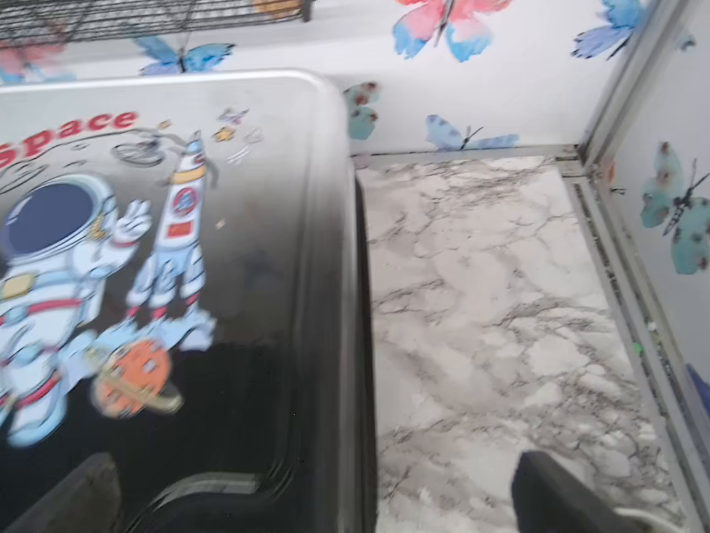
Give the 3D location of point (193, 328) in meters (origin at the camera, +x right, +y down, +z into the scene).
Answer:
(-0.081, 0.028, 0.198)

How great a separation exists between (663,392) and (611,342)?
0.063 metres

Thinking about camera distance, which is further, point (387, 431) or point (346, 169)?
point (387, 431)

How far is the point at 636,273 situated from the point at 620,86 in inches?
8.39

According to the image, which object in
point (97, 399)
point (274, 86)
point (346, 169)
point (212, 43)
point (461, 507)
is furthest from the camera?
point (212, 43)

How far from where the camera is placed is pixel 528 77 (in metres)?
0.543

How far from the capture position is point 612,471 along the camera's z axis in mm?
410

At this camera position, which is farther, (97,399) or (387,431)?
(387,431)

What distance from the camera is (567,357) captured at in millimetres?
462

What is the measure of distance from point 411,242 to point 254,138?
0.302 metres

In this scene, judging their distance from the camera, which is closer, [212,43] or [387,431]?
[387,431]

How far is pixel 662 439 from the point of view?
437 mm

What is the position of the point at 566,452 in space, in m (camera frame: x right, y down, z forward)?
(0.190, 0.158, 0.418)

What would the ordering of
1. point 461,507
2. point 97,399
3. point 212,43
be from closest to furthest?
point 97,399 < point 461,507 < point 212,43

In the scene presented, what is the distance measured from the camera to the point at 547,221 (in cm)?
54.9

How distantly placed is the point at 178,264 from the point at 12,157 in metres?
0.177

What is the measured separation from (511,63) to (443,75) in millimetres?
81

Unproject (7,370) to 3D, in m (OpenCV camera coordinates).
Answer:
(-0.171, 0.048, 0.186)

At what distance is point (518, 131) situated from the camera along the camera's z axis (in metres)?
0.612

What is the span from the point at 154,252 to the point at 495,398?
0.358 m

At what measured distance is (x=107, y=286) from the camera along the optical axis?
8.24 inches

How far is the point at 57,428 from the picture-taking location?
17.5 cm

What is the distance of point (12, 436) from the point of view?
17.3 centimetres
